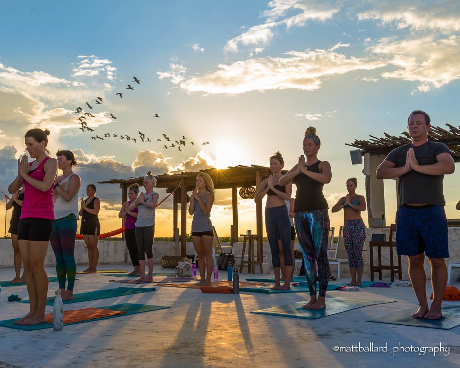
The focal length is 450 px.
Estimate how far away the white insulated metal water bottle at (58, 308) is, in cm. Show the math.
Edges: (58, 290), (58, 330)
Physical size ≈ 28.2 cm
Size in pixels = 330 - 290 = 40 px
Distance from the camera = focal length * physical size / size in pixels = 450 * 28.2 / 40 = 317.2 cm
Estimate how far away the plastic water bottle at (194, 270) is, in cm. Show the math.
Edges: (194, 262), (194, 278)
Physical size ≈ 31.8 cm
Size in pixels = 278 - 262 = 16 px
Distance from the camera = focal length * physical size / size in pixels = 450 * 31.8 / 16 = 894.4 cm
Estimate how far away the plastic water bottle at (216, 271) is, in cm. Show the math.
Edges: (216, 264), (215, 280)
Physical size ≈ 29.1 cm
Size in pixels = sqrt((216 - 215)^2 + (280 - 264)^2) = 16 px
Distance from the camera = focal length * physical size / size in pixels = 450 * 29.1 / 16 = 818.4 cm
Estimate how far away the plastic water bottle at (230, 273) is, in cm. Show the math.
Edges: (230, 264), (229, 281)
Physical size ≈ 28.6 cm
Size in pixels = sqrt((230 - 229)^2 + (281 - 264)^2) = 17 px
Distance from the camera = focal length * physical size / size in pixels = 450 * 28.6 / 17 = 757.1 cm
